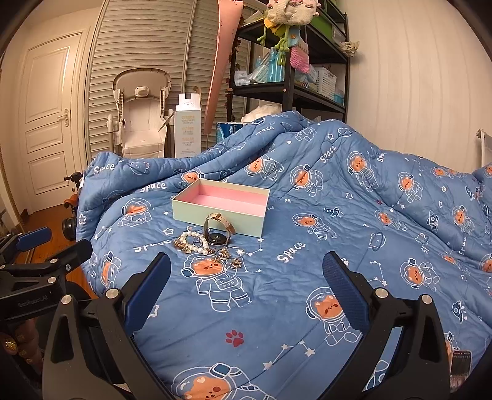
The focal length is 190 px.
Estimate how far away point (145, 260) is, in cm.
26.5
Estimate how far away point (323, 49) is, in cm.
95.9
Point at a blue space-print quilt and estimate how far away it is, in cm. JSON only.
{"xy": [263, 330], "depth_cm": 18.5}
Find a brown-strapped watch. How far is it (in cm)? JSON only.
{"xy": [216, 238], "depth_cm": 35.6}
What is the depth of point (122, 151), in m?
1.15
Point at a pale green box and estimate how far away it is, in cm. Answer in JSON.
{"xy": [204, 198], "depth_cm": 51.4}
